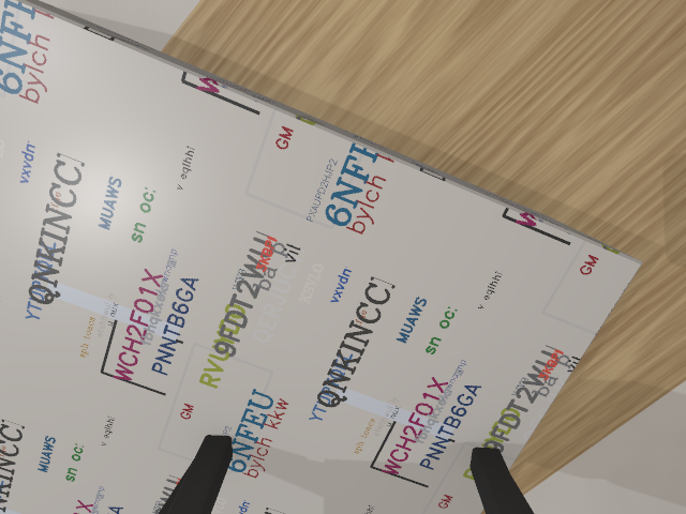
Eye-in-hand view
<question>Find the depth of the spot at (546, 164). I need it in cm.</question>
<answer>About 17.5 cm.</answer>
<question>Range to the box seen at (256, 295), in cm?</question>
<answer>About 12.5 cm.</answer>
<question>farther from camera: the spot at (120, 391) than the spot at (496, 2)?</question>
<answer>Nope.</answer>
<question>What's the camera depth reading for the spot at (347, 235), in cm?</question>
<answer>About 12.0 cm.</answer>
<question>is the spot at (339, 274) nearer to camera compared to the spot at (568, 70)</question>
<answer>Yep.</answer>
